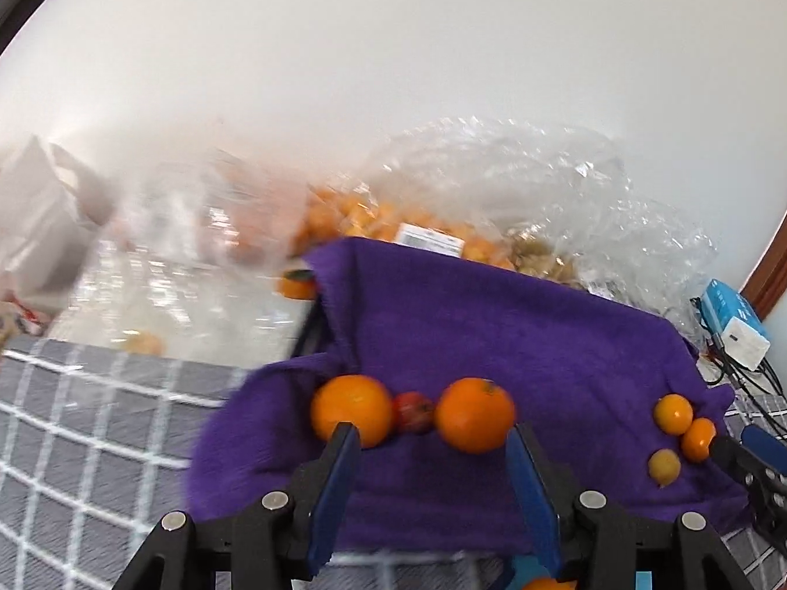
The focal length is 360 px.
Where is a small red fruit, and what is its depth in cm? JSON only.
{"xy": [411, 407], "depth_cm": 18.7}
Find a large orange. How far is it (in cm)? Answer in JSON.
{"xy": [476, 415], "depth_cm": 17.4}
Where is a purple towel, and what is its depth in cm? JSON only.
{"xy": [586, 365], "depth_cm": 27.9}
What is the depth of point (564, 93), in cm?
30.1
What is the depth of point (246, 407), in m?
0.141
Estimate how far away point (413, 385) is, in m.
0.222
